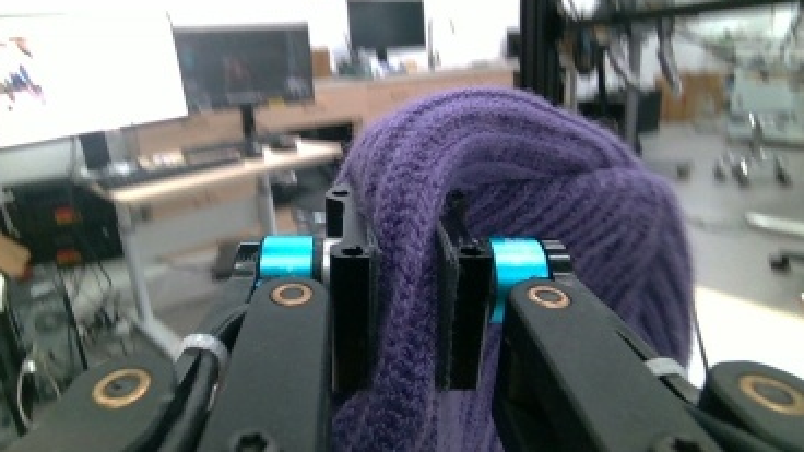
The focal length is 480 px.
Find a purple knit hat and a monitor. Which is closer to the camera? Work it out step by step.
Purple knit hat: at (556, 184), depth ≈ 10.7 cm
Monitor: at (66, 75), depth ≈ 145.0 cm
Compare the depths: 10.7 < 145.0
Closer to the camera: purple knit hat
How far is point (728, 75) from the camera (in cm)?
424.4
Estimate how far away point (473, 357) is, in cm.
8.8
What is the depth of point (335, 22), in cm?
331.8
